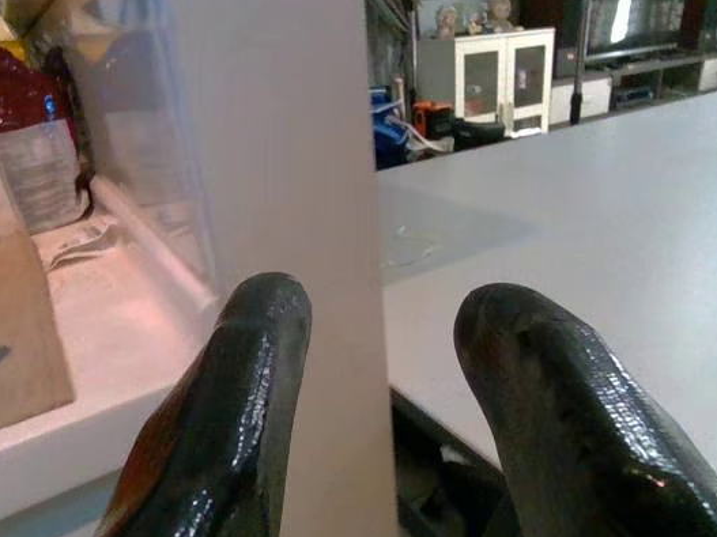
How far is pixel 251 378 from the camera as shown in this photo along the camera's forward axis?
66 mm

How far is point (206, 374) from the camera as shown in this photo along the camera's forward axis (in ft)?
0.219

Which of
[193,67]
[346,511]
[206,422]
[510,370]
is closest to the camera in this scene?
[206,422]

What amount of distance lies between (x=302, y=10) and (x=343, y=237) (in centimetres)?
11.0

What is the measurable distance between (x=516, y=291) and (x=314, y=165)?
18.8cm

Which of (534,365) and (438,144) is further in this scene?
(438,144)

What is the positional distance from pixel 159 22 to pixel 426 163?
31.00 inches

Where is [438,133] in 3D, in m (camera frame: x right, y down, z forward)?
(0.160, -0.270, 1.109)

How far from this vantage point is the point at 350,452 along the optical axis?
1.124 feet

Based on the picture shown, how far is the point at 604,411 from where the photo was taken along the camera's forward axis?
0.063 m

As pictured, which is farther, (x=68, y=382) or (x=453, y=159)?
(x=453, y=159)

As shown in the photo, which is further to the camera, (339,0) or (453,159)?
(453,159)

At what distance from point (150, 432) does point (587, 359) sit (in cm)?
5.4

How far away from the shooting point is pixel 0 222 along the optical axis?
1.603ft

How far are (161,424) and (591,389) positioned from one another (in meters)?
0.050

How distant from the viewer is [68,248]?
0.430m

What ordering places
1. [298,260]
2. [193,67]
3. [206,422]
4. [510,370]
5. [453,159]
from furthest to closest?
[453,159]
[298,260]
[193,67]
[510,370]
[206,422]

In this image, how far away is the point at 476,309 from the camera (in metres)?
0.097

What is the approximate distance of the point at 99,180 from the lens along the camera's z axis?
51.6 centimetres

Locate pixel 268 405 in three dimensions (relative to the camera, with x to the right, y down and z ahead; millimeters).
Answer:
(-11, 16, 65)

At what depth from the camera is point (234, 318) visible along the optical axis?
0.078 meters

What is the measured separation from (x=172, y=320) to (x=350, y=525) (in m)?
0.183

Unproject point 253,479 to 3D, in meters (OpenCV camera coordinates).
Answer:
(-0.011, 0.022, 0.058)
